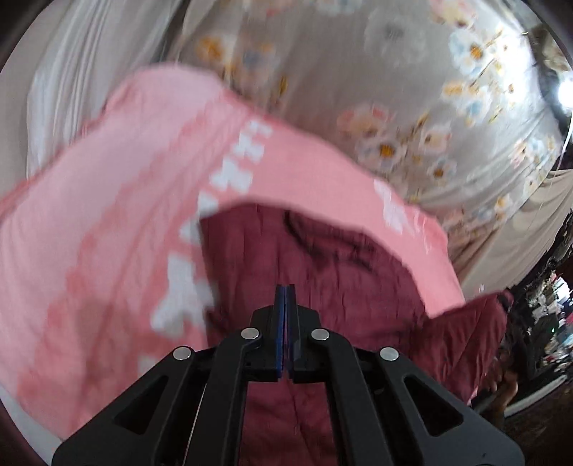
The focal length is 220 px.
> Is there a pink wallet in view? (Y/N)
N
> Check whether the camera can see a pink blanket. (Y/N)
Y
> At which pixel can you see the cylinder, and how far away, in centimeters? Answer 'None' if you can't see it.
None
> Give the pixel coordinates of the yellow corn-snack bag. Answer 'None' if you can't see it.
None
